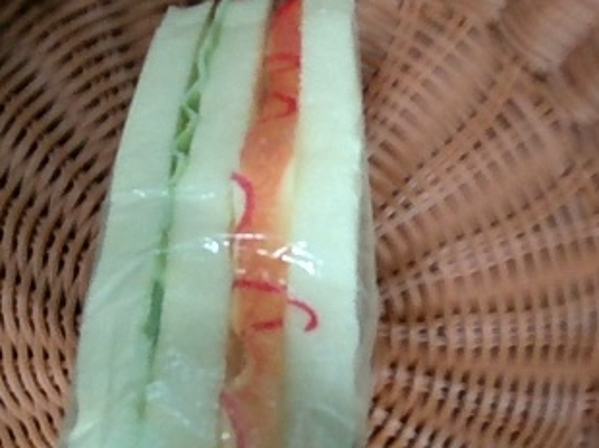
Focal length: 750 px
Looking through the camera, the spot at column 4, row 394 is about 23.3cm away.
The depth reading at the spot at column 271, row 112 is 15.5cm.
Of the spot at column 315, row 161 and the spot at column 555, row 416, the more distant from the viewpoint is the spot at column 555, row 416.
